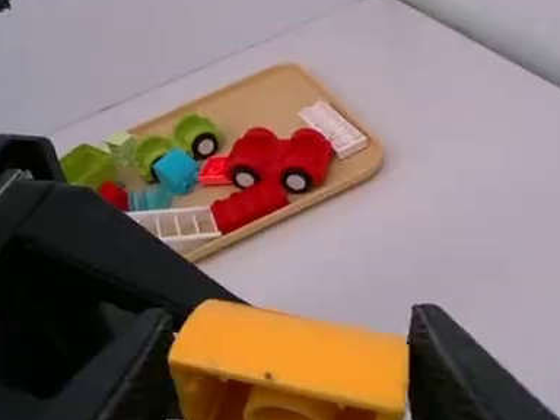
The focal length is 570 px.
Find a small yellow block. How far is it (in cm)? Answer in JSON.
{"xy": [290, 347], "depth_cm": 8.1}
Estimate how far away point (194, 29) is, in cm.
79.4
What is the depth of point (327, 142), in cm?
53.2
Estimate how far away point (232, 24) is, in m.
0.807
